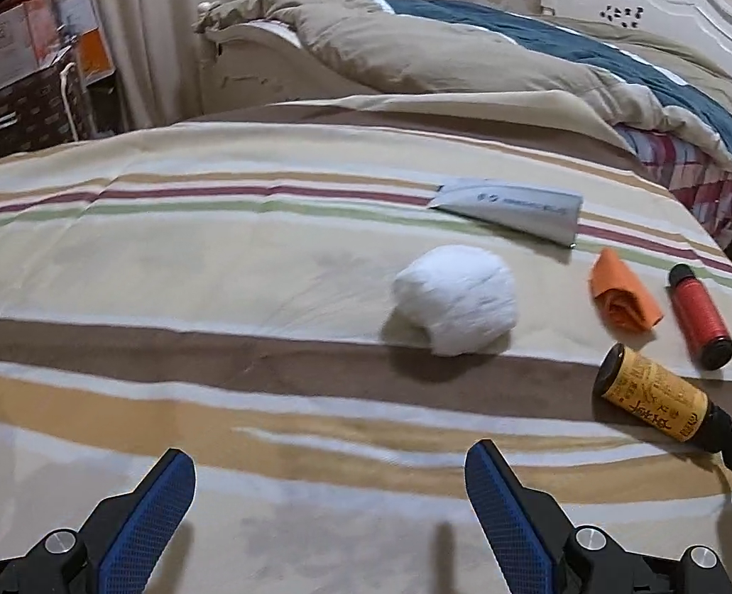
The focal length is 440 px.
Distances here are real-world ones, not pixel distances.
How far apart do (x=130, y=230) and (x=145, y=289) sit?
0.195 feet

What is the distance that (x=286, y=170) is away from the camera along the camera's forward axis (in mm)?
281

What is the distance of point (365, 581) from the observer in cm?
10.7

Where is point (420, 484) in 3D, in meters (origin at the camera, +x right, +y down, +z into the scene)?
(0.019, 0.060, 0.132)

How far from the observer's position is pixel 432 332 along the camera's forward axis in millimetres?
159

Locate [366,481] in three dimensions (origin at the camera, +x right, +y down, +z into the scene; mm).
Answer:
(1, 59, 131)

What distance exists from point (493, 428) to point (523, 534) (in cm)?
7.4

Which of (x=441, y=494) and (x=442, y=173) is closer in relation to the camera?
(x=441, y=494)

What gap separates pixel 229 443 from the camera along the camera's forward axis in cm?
13.7

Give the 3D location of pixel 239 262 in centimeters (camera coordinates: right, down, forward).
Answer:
(-6.1, -1.7, 20.7)

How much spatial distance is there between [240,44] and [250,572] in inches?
51.71

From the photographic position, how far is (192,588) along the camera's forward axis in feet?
0.323

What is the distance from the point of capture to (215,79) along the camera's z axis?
4.563 feet

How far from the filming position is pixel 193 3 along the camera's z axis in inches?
54.31

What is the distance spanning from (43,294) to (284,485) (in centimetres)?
16.5

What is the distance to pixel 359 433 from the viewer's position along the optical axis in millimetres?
144

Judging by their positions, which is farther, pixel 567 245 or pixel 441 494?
pixel 567 245

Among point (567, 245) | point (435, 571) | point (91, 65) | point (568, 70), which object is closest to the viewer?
point (435, 571)

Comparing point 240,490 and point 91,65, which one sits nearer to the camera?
point 240,490

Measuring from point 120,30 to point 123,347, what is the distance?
1783 mm

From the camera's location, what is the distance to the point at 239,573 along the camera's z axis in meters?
0.104

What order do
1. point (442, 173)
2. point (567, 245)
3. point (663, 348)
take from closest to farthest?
1. point (663, 348)
2. point (567, 245)
3. point (442, 173)

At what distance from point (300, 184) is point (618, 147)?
31.8 centimetres
